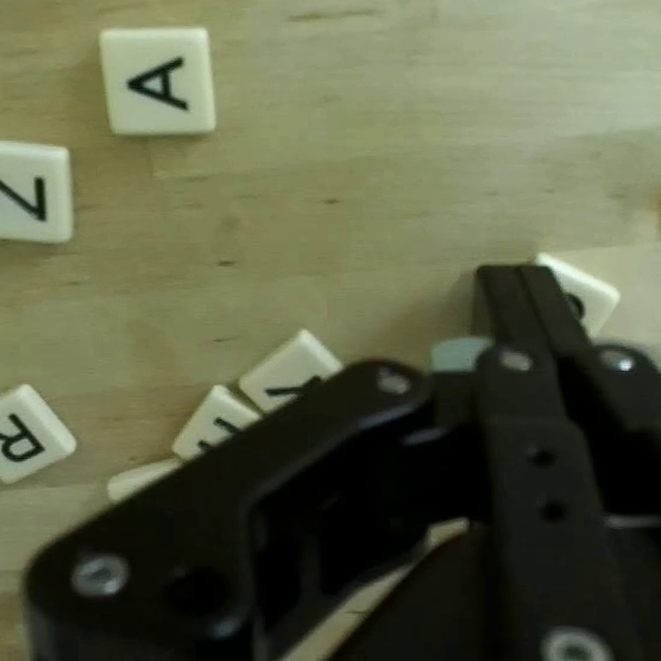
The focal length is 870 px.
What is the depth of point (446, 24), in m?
0.15
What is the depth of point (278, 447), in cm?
10.5
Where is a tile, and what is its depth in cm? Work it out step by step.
Pixel: (158, 70)
Edge pixels: (105, 83), (212, 79)
Apparent span = √((212 - 105)² + (83 - 79)²) = 107 px
Actual span ≈ 1.9 cm
Distance = focal length · actual span / apparent span = 870 · 1.9 / 107 = 15.4 cm
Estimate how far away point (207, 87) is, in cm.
15.6
